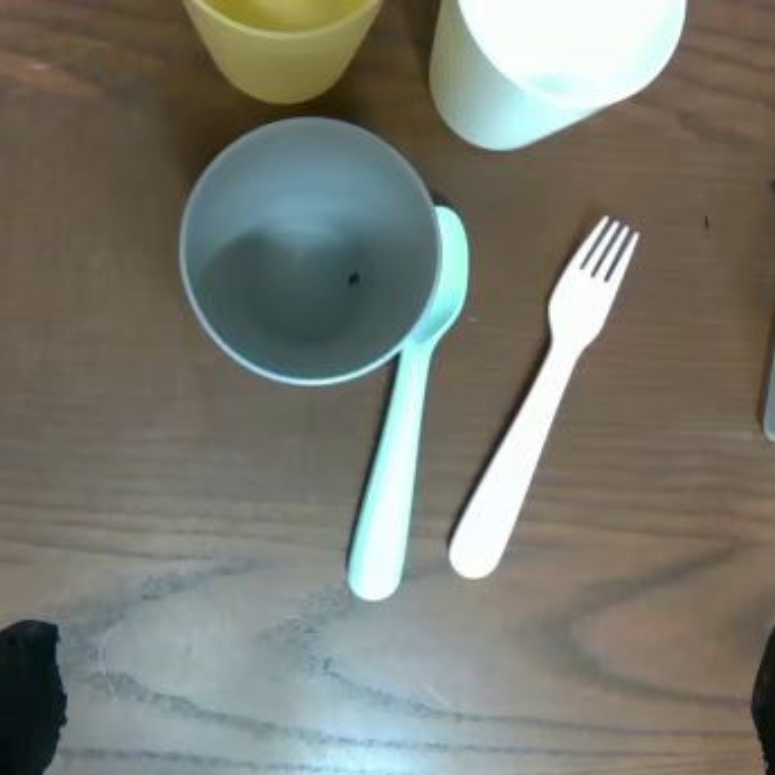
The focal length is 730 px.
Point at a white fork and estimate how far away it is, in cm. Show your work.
Position in the image: (589, 281)
Endpoints: (468, 575), (615, 220)
Size in pixels = sqrt((615 - 468)**2 + (575 - 220)**2) = 384 px
Real size ~ 16.4 cm
Depth = focal length * real size / size in pixels = 730 * 16.4 / 384 = 31.2 cm
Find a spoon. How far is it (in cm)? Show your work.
Position in the image: (380, 531)
Endpoints: (368, 597), (455, 216)
Size in pixels = sqrt((455 - 368)**2 + (597 - 216)**2) = 391 px
Real size ~ 16.0 cm
Depth = focal length * real size / size in pixels = 730 * 16.0 / 391 = 29.9 cm
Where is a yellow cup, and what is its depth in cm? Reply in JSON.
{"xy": [281, 43], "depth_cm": 21.7}
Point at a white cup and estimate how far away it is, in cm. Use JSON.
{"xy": [540, 59], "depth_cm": 22.2}
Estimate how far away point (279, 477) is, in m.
0.296
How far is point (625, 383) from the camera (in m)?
0.319
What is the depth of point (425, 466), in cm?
30.6
